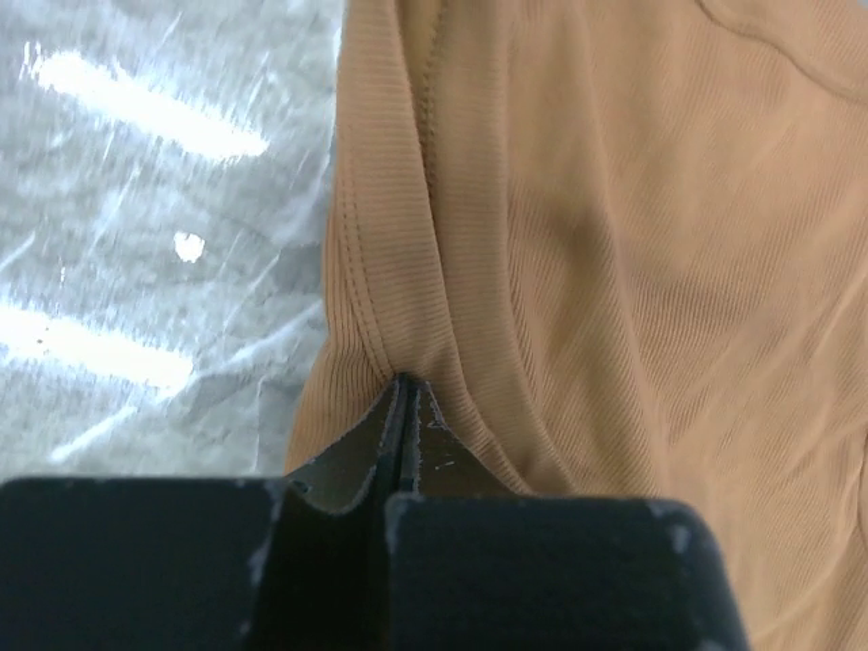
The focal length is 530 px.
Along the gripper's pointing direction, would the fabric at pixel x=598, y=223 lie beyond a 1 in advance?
yes
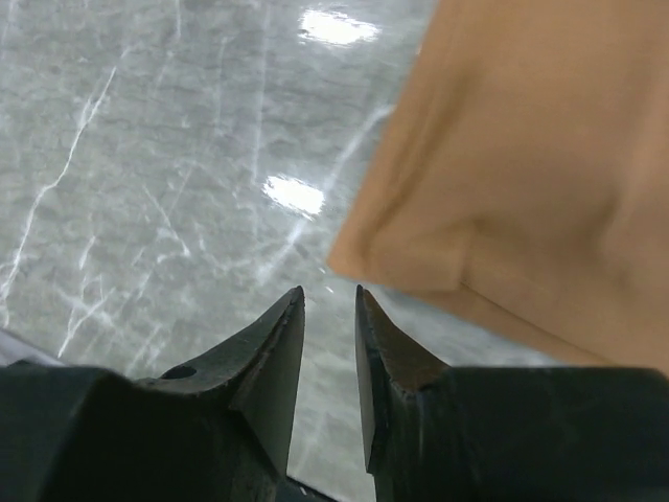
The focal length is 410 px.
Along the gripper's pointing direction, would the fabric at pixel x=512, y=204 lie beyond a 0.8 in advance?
yes
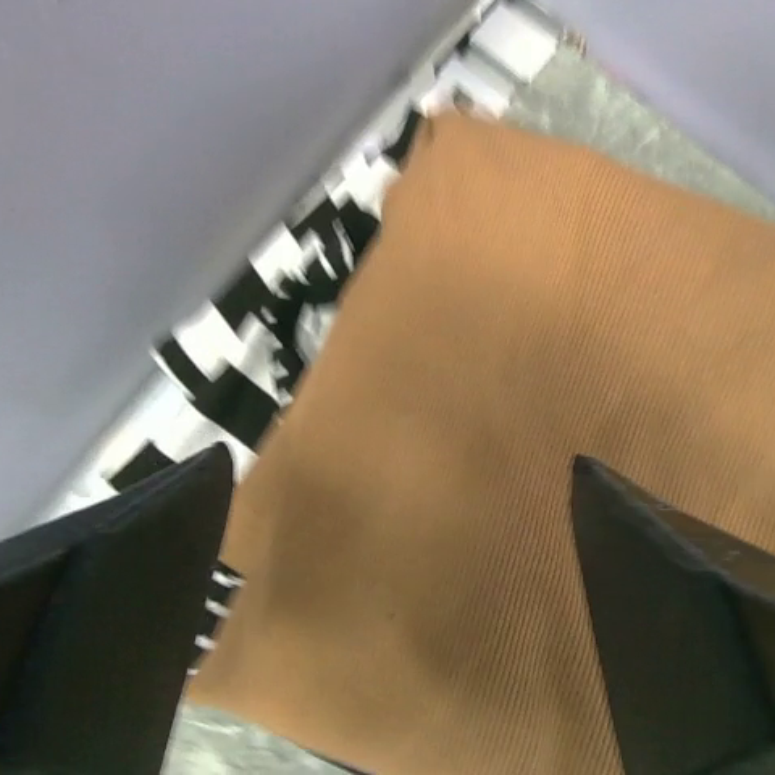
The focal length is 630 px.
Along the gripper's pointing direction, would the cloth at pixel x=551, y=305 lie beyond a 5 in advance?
no
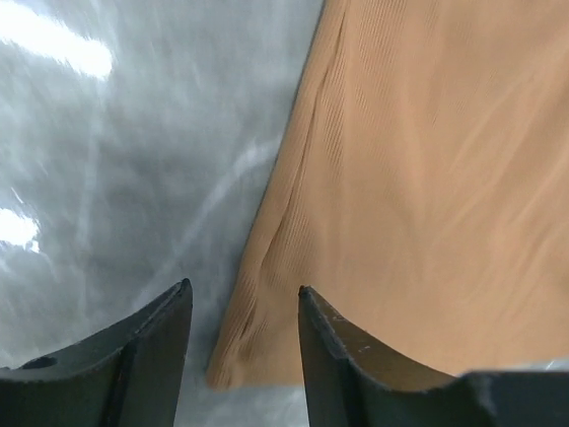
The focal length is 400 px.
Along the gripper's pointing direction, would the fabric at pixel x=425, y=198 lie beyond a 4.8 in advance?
no
